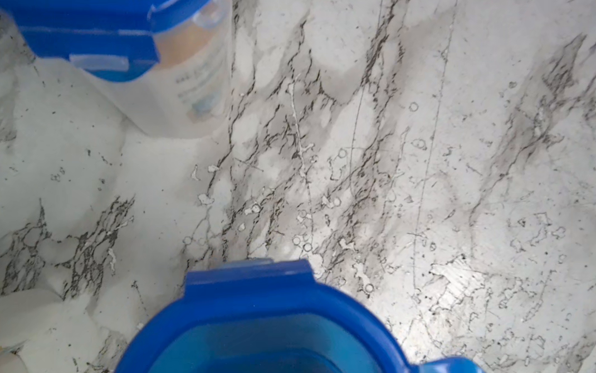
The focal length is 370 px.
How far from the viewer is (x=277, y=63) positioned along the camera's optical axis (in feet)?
0.797

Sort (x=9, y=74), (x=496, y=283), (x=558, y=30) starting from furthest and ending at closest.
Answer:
(x=558, y=30) > (x=496, y=283) > (x=9, y=74)

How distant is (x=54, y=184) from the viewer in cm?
21.0

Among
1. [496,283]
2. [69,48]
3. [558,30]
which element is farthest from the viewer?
[558,30]

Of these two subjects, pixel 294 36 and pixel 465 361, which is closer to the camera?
pixel 465 361

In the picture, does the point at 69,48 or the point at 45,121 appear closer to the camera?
the point at 69,48

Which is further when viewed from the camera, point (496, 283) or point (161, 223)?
point (496, 283)

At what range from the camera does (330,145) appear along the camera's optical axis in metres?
0.244

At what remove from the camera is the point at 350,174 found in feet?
0.803

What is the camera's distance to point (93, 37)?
0.306 ft

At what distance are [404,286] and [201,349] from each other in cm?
18.2

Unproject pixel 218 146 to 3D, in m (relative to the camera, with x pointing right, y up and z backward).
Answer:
(-0.050, 0.022, -0.231)

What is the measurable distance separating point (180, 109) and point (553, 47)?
0.790 feet

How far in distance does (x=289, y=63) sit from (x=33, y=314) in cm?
20.1

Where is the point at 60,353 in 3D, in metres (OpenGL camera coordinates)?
(-0.145, -0.095, -0.200)

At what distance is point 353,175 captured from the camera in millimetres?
245

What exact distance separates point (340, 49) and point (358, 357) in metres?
0.197

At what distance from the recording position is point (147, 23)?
0.306 feet

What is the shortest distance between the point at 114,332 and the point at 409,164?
209 millimetres

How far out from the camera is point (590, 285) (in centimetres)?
26.7

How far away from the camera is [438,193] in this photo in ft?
0.833

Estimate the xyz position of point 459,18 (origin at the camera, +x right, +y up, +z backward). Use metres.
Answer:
(0.097, 0.095, -0.267)
